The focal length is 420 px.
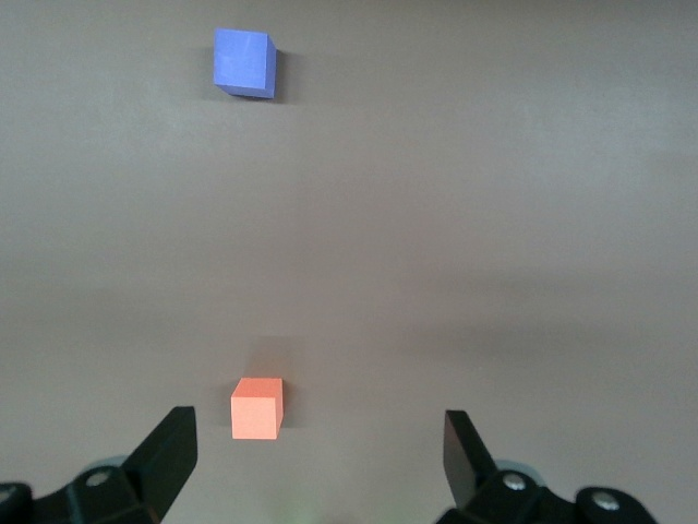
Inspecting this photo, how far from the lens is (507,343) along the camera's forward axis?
61.1 cm

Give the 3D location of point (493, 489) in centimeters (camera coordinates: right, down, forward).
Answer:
(3.5, 5.5, 10.3)

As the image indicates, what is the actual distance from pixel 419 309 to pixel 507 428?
0.776 feet

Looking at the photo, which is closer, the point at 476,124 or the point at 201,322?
the point at 476,124

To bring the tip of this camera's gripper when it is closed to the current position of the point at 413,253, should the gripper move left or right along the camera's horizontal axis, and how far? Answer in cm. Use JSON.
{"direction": "right", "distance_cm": 9.6}

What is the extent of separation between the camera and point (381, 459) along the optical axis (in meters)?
0.647

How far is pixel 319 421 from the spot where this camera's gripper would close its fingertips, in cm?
50.4

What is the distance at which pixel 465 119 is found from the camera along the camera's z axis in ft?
1.798

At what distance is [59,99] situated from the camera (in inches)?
21.15

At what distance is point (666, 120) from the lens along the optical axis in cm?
55.0

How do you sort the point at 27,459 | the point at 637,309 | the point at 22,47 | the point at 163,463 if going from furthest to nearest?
the point at 27,459, the point at 637,309, the point at 22,47, the point at 163,463

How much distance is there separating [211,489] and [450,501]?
37.9 cm

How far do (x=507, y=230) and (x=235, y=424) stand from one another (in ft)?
1.494

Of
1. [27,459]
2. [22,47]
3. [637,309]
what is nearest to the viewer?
[22,47]

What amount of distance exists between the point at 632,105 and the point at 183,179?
1.961 feet

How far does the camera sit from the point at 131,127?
1.789ft

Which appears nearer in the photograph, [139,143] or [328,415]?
[139,143]

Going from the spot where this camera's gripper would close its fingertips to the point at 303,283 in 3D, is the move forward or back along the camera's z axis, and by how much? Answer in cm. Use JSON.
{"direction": "forward", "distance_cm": 42.6}

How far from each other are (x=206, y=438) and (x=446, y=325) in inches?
15.69

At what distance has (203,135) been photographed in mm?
549

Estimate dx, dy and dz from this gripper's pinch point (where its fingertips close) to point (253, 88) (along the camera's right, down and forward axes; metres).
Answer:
(-0.103, -0.262, 0.324)

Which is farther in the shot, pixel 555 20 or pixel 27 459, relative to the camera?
pixel 27 459

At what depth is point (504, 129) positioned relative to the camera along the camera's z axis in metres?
0.551

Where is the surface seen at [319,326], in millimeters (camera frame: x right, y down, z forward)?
(-47, 90, 603)

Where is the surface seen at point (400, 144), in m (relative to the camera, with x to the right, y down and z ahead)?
(0.064, -0.156, 0.554)

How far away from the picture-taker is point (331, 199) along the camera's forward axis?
1.861 feet

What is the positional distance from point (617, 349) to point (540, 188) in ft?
0.885
